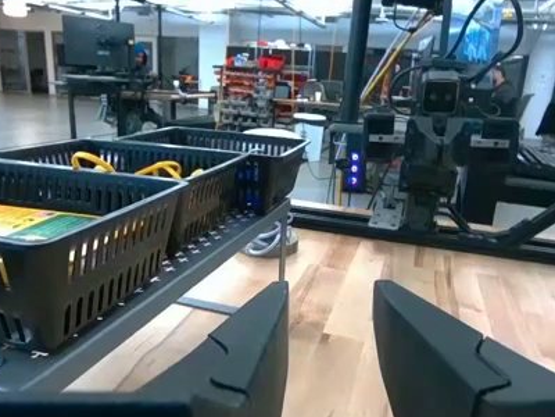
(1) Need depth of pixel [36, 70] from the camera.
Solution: 450.9cm.
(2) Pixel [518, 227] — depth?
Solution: 70.9cm.
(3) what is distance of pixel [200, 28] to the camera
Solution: 421.8cm.
